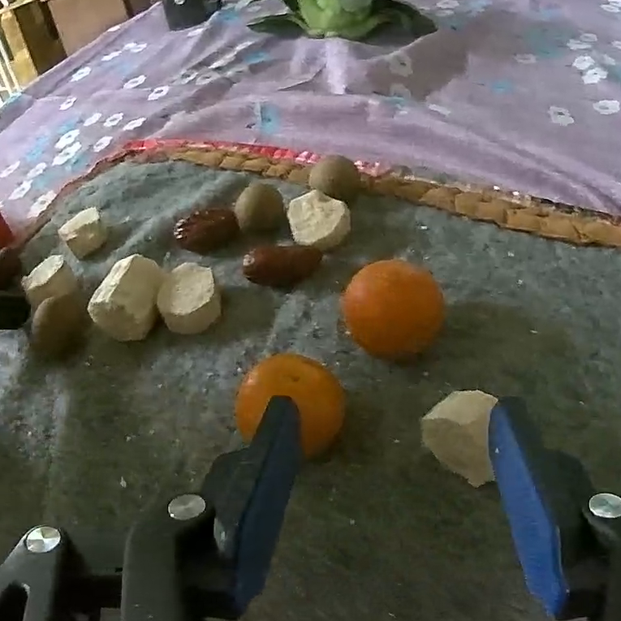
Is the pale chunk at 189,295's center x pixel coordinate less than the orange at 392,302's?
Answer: yes
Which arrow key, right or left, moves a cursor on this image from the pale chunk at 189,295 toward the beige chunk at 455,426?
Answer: right
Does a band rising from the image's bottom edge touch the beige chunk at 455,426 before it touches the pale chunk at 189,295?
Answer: yes
